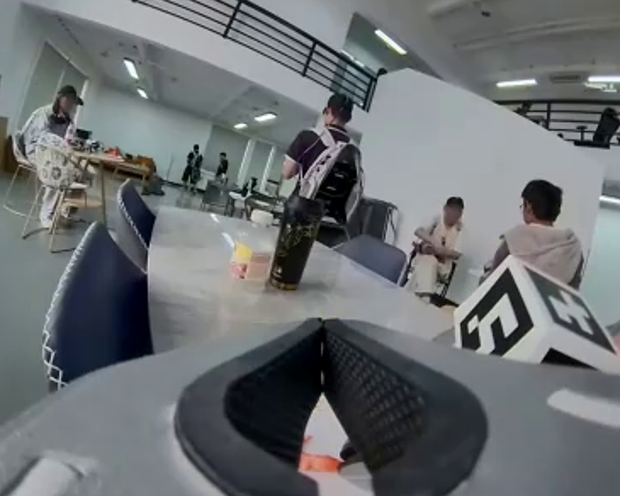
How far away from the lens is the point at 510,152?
7.575ft

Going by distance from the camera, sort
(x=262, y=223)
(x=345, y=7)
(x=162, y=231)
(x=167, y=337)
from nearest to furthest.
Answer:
(x=167, y=337) → (x=262, y=223) → (x=162, y=231) → (x=345, y=7)

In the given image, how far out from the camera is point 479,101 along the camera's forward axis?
258.2 cm

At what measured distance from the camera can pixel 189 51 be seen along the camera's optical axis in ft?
9.144

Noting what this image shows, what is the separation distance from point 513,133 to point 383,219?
6.548ft

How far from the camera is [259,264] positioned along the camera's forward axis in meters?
0.476

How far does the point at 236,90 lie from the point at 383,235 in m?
3.741

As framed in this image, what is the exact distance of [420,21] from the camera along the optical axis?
4197mm

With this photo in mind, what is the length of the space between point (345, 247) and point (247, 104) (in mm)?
5035

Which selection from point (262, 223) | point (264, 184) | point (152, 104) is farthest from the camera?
point (264, 184)

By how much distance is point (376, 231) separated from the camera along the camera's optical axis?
134.97 inches

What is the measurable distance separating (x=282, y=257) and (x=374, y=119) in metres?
4.544

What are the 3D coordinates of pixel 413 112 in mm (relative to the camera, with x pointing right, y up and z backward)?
(1643, 2098, -3481)

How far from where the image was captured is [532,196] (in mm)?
992

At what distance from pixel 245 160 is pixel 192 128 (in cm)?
177.1

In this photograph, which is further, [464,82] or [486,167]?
[464,82]

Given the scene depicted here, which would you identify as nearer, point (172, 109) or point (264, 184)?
point (172, 109)

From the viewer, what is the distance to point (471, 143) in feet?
8.880

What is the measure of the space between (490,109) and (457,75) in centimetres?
440.5

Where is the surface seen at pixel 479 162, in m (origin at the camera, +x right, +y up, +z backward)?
(2.073, 0.981, -2.624)

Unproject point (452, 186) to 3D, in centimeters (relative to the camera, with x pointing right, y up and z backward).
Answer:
(182.0, 74.3, -291.8)

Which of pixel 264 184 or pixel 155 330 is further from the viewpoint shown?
pixel 264 184

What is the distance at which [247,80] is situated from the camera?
3.366 meters
